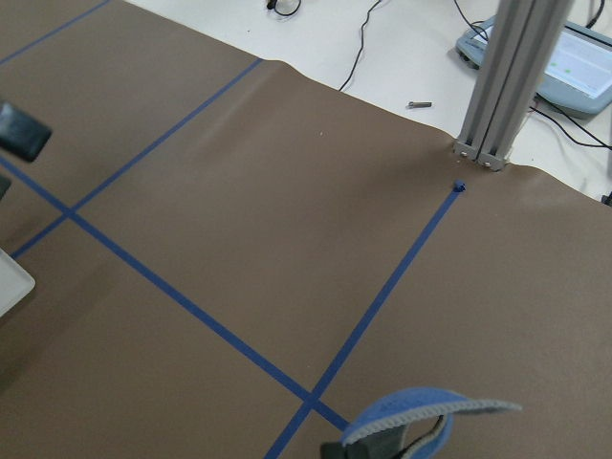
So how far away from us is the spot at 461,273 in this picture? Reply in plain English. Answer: Approximately 504 mm.
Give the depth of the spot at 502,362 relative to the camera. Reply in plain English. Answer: It's about 448 mm away.
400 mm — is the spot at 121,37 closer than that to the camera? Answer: No.
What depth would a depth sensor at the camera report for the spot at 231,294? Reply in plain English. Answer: Roughly 464 mm from the viewpoint.
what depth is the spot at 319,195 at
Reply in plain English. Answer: Looks like 550 mm.
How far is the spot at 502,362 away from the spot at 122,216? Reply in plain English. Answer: Around 440 mm.
